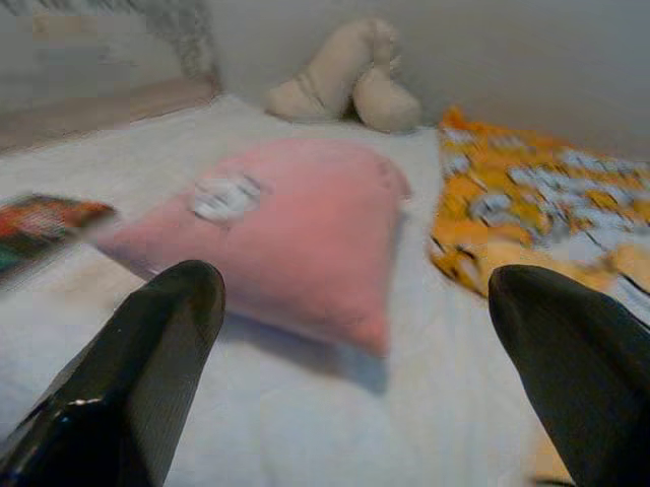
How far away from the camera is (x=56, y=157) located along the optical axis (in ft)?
2.578

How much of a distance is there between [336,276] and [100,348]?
0.281 meters

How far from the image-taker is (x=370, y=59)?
3.916 ft

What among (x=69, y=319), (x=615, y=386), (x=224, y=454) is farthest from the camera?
(x=69, y=319)

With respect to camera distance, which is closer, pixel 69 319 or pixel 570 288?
pixel 570 288

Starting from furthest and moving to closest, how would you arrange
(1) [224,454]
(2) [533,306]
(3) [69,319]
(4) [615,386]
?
(3) [69,319] → (1) [224,454] → (2) [533,306] → (4) [615,386]

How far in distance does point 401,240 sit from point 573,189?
0.486 meters

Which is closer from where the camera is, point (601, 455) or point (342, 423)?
point (601, 455)

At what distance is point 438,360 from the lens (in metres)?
0.385

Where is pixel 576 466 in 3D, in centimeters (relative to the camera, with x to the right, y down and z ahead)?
(4.6, 4.0, 7.3)

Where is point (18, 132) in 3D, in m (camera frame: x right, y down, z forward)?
(-0.609, -0.219, 0.827)

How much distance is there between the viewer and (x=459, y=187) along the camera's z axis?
30.91 inches

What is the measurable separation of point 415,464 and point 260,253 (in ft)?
0.659

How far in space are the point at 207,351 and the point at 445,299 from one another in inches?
16.27

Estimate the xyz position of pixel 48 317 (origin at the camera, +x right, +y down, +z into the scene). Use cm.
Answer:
(-26.4, 7.4, 39.7)

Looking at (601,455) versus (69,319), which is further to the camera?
(69,319)

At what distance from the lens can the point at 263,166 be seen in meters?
0.460

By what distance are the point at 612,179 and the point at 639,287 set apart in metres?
0.649

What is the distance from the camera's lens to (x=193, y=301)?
8.3 centimetres

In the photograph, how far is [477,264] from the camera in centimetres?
49.9

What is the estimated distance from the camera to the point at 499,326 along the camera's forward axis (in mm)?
101

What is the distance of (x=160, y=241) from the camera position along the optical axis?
0.361m

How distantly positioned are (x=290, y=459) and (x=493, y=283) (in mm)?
258
